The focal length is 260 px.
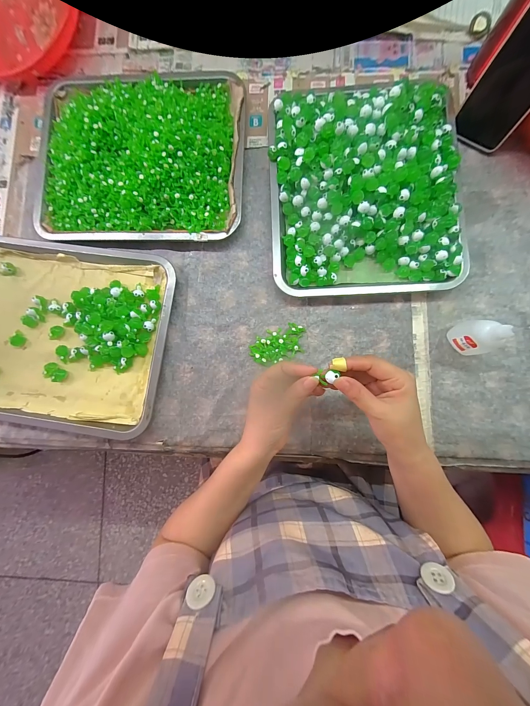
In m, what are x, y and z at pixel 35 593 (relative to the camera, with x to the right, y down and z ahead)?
(-0.951, 0.996, 1.057)

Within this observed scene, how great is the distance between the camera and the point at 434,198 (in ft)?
1.119

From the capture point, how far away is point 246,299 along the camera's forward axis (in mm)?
382

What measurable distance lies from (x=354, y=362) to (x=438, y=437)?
0.200m

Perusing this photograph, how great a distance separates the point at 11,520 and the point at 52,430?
123.7 cm

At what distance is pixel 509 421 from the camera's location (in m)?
0.342

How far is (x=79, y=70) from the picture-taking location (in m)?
0.420

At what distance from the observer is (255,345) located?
0.370 metres

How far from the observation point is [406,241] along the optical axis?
347 millimetres

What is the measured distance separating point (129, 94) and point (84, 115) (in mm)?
69

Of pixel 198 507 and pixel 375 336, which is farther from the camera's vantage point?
pixel 375 336

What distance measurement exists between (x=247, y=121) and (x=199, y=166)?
114 millimetres

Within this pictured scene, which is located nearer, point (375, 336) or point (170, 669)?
point (170, 669)

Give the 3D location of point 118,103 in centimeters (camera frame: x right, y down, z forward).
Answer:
(-20.1, -34.4, 35.7)

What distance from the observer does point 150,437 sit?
0.365m

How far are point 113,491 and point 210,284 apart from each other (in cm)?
112.0

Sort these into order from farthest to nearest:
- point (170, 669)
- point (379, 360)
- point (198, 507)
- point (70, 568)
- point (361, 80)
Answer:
point (70, 568)
point (361, 80)
point (198, 507)
point (379, 360)
point (170, 669)

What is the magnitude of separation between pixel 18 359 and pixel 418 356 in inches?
22.86

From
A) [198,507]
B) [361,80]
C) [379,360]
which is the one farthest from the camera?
[361,80]

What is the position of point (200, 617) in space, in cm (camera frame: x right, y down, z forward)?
(-4.8, 19.9, 19.3)

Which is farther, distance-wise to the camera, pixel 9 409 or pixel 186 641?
pixel 9 409

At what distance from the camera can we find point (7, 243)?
379mm

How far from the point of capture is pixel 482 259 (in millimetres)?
368
